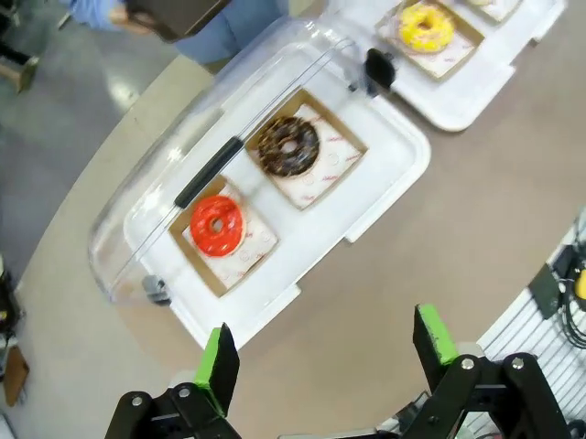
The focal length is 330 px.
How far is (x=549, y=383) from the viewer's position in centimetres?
49.6

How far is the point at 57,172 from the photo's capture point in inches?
71.09

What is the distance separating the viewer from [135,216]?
353 mm

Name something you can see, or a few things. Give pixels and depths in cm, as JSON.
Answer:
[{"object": "red donut", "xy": [217, 224], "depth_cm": 50.0}, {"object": "chocolate donut", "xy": [288, 147], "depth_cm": 47.1}]

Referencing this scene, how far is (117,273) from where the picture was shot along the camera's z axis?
36.8 centimetres

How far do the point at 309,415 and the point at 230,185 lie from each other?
1.276ft

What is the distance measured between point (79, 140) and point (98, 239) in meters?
1.873

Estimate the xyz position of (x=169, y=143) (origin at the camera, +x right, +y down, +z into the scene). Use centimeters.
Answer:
(-13.7, -9.1, 34.8)

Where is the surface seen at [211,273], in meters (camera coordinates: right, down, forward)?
(-0.127, 0.077, 0.509)

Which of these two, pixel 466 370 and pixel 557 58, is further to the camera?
pixel 557 58

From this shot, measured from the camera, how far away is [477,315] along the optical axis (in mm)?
425

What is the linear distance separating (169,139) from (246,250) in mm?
214

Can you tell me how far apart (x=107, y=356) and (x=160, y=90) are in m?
1.522

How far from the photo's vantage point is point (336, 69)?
18.70 inches

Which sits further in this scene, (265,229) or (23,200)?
(23,200)

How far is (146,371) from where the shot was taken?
4.910ft

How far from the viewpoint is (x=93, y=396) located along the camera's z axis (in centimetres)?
157.8

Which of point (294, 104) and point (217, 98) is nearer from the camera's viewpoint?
point (217, 98)
